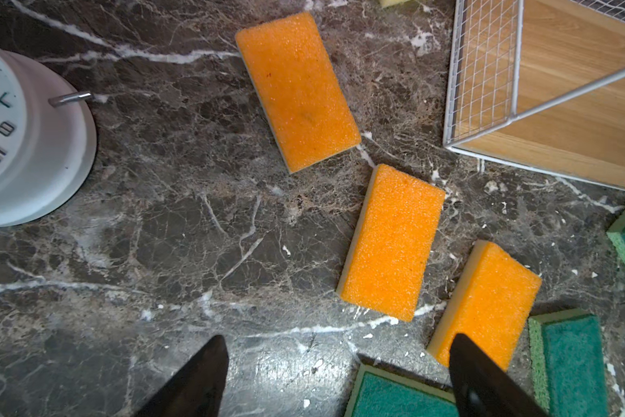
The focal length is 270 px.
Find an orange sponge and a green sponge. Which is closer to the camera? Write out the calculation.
Orange sponge: pixel (380, 281), depth ≈ 23.5 cm
Green sponge: pixel (567, 361), depth ≈ 27.3 cm
Comparison: 23.5 < 27.3
Closer: orange sponge
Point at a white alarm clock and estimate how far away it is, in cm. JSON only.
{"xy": [23, 137], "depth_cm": 15.9}
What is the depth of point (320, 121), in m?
0.233
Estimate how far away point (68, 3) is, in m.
0.216
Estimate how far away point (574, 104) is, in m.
0.310
